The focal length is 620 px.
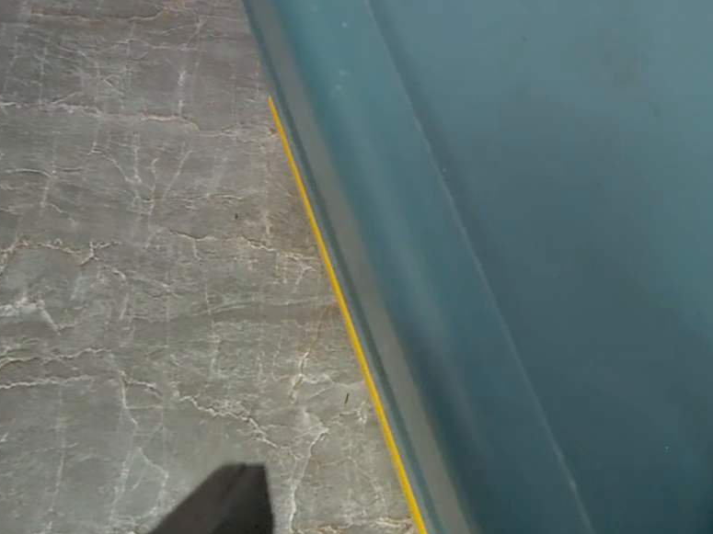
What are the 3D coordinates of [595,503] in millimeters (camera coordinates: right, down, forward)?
(34, 31, 88)

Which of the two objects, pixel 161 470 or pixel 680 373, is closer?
pixel 680 373

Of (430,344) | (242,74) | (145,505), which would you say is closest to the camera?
(430,344)

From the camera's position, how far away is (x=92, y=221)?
1.088 ft

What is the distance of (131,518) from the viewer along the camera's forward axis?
30.7cm

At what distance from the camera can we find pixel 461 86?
0.106 meters

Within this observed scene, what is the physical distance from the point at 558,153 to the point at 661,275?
26mm

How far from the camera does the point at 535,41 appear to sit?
4.26 inches

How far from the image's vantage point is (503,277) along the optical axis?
9.9 centimetres

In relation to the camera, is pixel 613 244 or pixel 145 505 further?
pixel 145 505

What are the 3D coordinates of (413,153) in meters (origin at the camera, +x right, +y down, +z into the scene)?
(0.009, -0.017, 0.096)

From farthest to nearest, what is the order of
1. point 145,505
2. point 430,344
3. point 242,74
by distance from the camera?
1. point 242,74
2. point 145,505
3. point 430,344

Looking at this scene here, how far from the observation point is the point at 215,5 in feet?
1.165

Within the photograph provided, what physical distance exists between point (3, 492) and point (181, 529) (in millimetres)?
247

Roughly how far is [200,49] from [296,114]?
0.835ft

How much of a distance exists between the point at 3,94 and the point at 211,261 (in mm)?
129

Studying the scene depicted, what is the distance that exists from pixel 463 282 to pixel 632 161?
0.041 m

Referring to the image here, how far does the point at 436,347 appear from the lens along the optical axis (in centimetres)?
8.9

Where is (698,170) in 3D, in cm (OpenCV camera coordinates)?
(6.3, -1.6, 10.4)

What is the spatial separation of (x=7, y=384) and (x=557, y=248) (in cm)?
28.2

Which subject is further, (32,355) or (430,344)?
(32,355)

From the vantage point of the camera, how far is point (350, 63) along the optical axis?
0.100 m

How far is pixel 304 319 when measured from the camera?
0.322 metres
